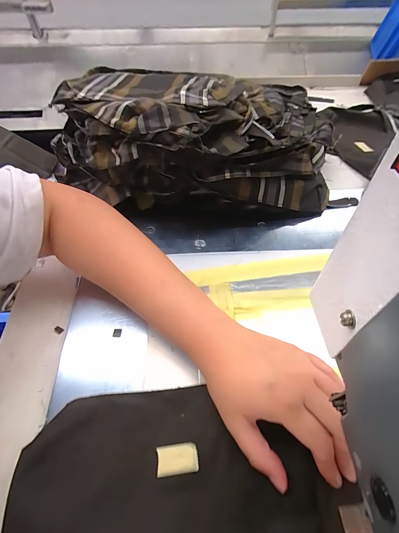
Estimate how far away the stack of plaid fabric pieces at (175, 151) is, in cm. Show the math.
Opposite edges: (56, 136), (326, 152)
True size ≈ 37.1 cm
Size in the image = sqrt((326 - 56)^2 + (152 - 136)^2) = 270 px
Focal length ≈ 290 px
Depth = focal length * true size / size in the image = 290 * 37.1 / 270 = 39.8 cm
